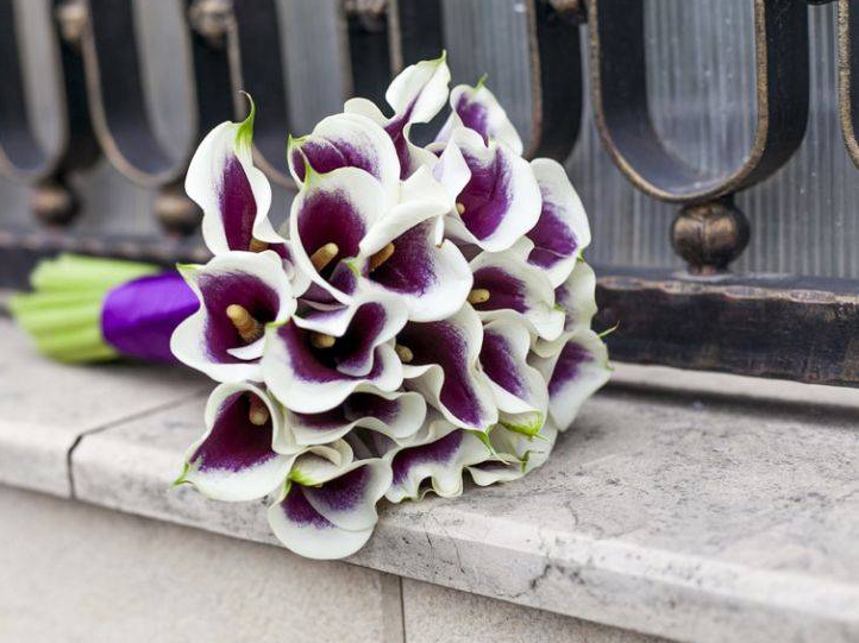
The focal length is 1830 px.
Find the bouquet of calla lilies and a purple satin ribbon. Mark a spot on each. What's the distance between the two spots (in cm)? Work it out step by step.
Bouquet of calla lilies: pixel (365, 311), depth ≈ 85.9 cm
Purple satin ribbon: pixel (146, 315), depth ≈ 112.9 cm
Gap in the image plane ≈ 12.9 cm
Depth gap = 112.9 - 85.9 = 27.0 cm
Distance = √(gap in the image plane² + depth gap²) = √(12.9² + 27.0²) = 29.9 cm
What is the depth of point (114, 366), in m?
1.269
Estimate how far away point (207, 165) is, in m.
0.879
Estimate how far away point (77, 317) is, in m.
1.235
